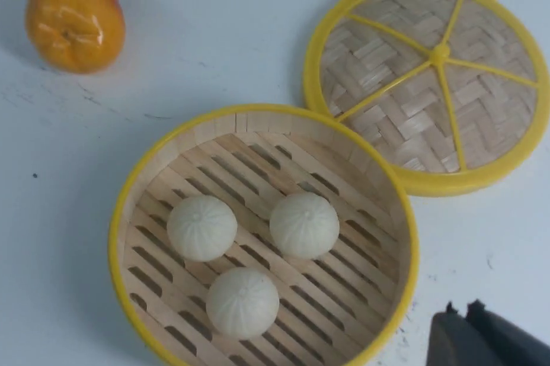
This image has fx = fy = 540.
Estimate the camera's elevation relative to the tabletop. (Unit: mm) 425
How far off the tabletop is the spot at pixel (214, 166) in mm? 26
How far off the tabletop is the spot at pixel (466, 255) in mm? 0
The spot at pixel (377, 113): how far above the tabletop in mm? 29
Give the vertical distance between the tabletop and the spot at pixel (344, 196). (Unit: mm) 27
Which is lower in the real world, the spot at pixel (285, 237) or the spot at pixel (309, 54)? spot at pixel (309, 54)
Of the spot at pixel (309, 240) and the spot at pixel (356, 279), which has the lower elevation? spot at pixel (356, 279)
